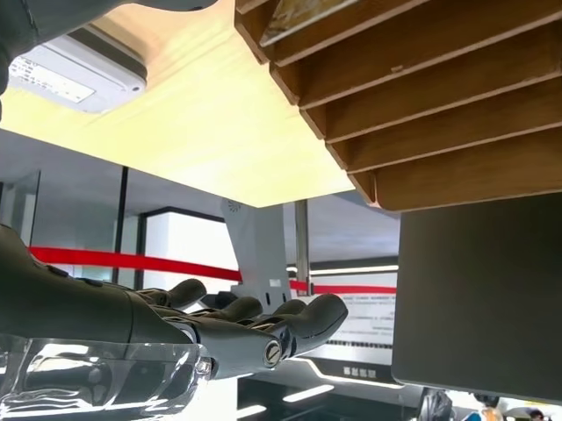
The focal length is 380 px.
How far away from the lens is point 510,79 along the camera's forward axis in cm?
15.0

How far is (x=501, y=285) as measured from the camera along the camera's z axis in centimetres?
22.2

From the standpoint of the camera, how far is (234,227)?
1.577 meters

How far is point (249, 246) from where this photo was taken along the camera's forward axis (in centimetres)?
150.3

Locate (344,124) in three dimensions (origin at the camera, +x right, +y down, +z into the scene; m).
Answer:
(0.031, -0.042, 0.190)

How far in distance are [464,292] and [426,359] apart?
0.045 m

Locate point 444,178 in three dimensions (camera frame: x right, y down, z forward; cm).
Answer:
(8.6, -1.7, 20.7)

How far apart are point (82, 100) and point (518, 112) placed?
301 millimetres

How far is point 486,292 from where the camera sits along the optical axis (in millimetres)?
224

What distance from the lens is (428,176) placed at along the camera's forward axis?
212 millimetres

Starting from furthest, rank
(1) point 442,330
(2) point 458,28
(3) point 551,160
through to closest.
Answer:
(1) point 442,330 > (3) point 551,160 > (2) point 458,28

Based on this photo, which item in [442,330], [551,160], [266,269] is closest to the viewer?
[551,160]

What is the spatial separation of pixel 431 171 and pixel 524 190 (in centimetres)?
4.3

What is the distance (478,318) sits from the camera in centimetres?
22.0

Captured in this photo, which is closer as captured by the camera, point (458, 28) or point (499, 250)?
point (458, 28)

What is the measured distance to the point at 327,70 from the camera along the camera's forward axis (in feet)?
0.574

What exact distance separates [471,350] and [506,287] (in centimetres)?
4.1

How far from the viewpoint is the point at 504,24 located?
0.135 m

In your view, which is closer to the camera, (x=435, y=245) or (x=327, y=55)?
(x=327, y=55)

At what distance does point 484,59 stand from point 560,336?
14.2 cm

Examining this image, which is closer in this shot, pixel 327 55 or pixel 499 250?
pixel 327 55

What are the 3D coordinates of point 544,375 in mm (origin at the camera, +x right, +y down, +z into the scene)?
(128, 81, 193)

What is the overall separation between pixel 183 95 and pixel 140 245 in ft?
12.125
